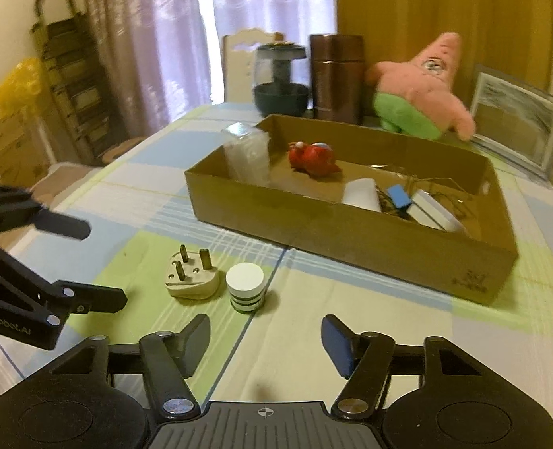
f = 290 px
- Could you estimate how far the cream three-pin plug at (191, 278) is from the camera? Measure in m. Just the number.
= 0.245
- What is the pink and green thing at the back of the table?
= It is a soft toy that looks like a cartoon starfish.
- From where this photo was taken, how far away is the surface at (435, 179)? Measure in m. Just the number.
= 0.379
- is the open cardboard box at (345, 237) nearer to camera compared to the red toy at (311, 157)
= yep
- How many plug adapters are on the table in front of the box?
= There is one plug adapter in front of the box.
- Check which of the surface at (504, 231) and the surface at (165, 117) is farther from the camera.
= surface at (165, 117)
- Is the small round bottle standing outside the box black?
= No, it's white.
